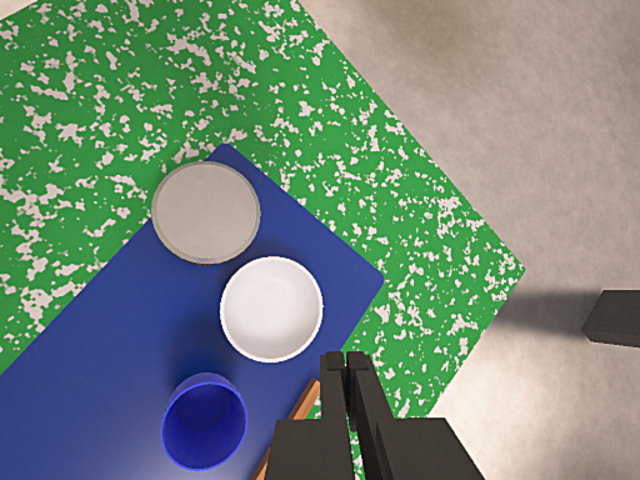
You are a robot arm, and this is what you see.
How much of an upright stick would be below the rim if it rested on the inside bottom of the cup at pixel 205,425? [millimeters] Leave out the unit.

57

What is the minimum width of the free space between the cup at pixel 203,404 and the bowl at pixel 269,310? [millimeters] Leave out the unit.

22

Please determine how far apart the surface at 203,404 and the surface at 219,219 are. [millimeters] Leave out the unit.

152

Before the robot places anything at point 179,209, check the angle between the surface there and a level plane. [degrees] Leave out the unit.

0

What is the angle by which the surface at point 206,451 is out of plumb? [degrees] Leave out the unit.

3

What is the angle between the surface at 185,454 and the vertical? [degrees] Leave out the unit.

2

